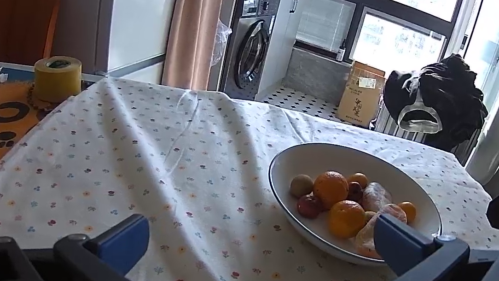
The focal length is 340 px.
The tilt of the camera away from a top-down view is 62 degrees.
